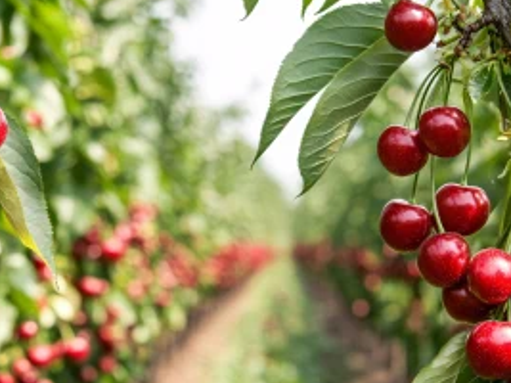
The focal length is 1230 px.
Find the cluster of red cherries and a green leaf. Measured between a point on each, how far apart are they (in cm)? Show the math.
Cluster of red cherries: at (500, 272), depth: about 43.1 cm
Green leaf: at (318, 62), depth: about 45.8 cm
Gap across the image: about 10.0 cm
Depth gap = 45.8 - 43.1 = 2.7 cm
Straight-line distance = sqrt(gap across the image^2 + depth gap^2) = sqrt(10.0^2 + 2.7^2) = 10.4 cm
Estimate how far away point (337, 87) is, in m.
0.460
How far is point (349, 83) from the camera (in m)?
0.463
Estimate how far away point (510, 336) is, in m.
0.430
